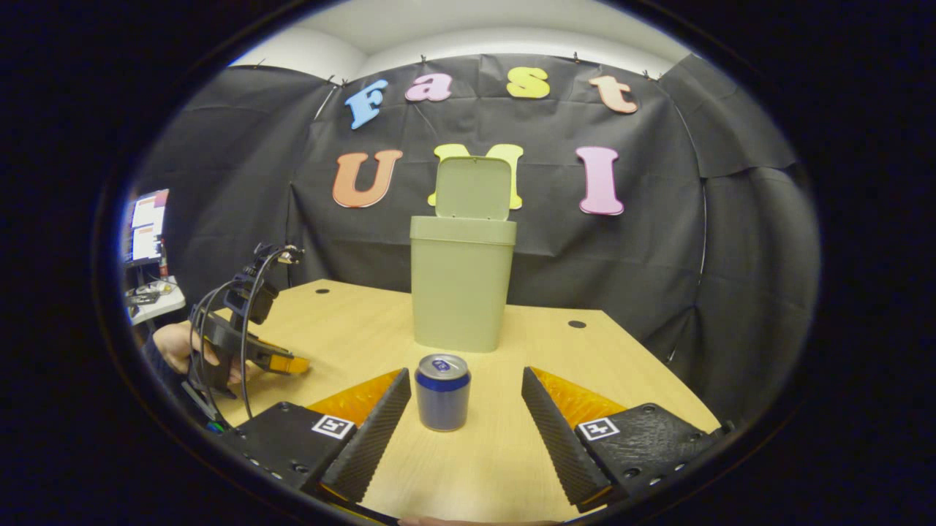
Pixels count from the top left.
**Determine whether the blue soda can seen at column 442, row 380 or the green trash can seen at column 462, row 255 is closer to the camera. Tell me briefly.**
The blue soda can is nearer the lens.

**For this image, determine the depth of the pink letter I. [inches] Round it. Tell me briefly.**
Maybe 26 inches.

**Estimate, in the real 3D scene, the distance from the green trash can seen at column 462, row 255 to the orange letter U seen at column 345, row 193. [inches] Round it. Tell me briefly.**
29 inches

